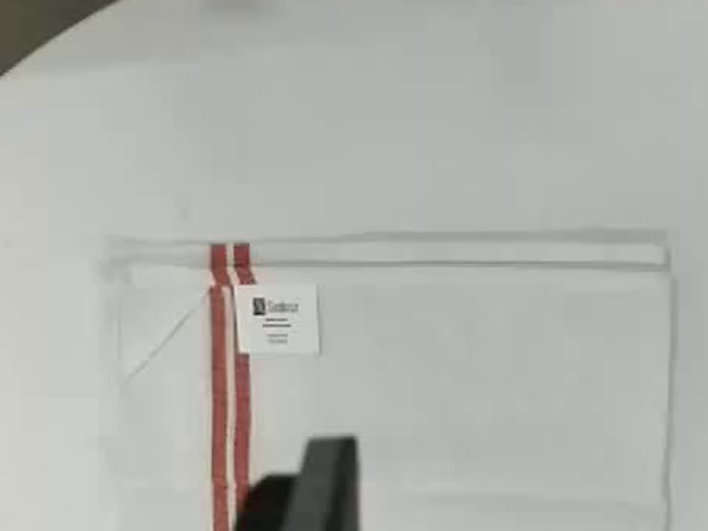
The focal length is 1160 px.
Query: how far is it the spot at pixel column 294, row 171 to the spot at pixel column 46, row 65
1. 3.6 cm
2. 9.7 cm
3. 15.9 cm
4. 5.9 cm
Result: 3.
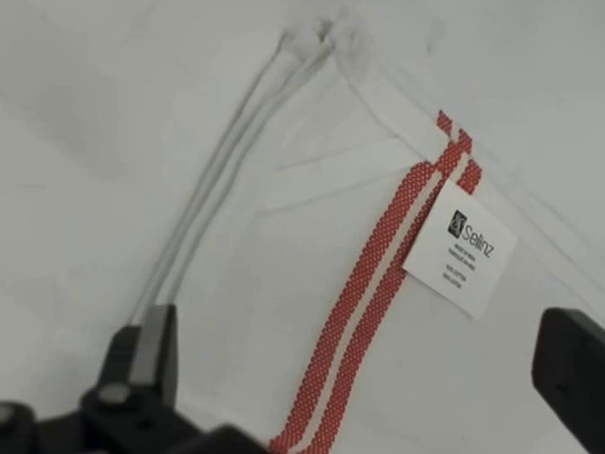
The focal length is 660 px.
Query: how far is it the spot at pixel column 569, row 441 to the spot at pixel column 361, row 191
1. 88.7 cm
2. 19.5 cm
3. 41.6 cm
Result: 2.
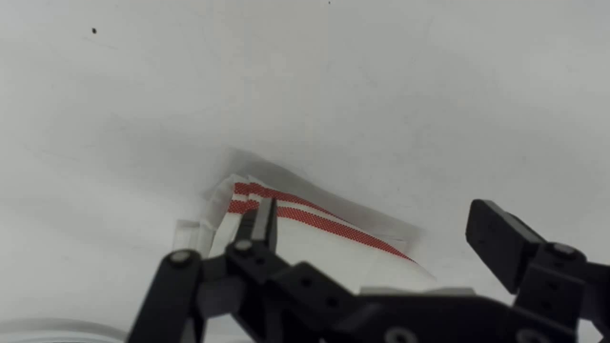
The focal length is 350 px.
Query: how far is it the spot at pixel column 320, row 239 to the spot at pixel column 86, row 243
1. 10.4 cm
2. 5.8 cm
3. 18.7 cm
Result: 3.
